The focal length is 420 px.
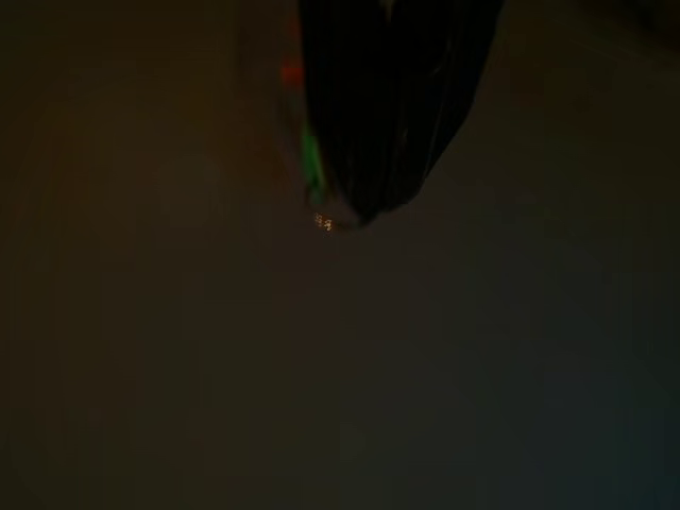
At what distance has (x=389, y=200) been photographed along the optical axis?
0.090 m
